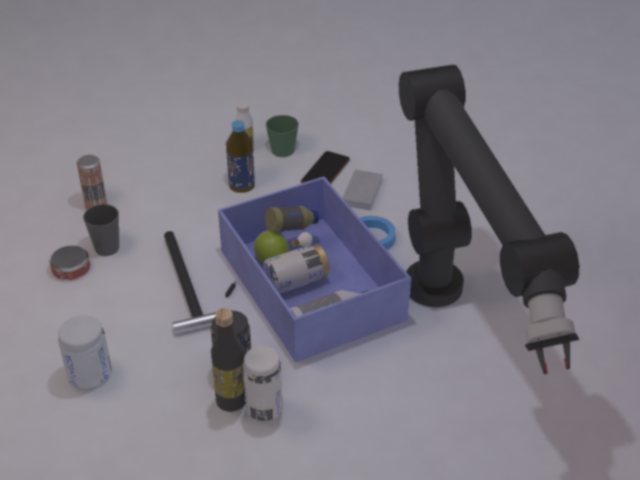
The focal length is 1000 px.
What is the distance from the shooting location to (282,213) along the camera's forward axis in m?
2.162

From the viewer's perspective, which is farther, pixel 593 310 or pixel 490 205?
pixel 593 310

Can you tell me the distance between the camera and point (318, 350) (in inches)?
79.11

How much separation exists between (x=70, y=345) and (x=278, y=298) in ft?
1.328

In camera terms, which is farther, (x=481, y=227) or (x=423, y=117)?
(x=481, y=227)

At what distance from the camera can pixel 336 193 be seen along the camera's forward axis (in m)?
2.221

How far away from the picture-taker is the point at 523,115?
8.770ft

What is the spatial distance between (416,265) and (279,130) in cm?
59.5

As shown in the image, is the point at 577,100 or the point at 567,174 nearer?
the point at 567,174

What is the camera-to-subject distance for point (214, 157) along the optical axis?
253.0 cm

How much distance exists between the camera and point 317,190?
2.276 metres

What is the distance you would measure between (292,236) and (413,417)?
1.893 feet

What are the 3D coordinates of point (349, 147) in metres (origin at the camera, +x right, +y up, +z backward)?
(0.075, 0.236, -2.562)

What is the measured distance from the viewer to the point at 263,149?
2556mm

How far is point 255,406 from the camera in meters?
1.856

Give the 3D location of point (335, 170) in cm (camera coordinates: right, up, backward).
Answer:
(3.8, 17.1, -247.3)

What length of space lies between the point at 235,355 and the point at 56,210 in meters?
0.777

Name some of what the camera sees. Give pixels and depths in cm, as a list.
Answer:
- cup (103, 228): 217.8 cm
